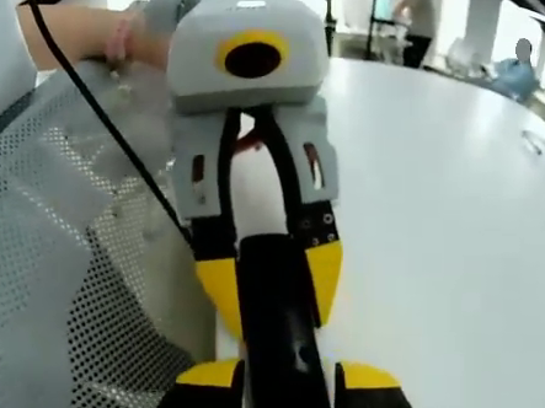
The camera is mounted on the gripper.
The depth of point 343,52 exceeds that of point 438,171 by 66 inches.
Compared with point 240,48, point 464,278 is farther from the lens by 3 inches.
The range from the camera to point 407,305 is 6 inches.
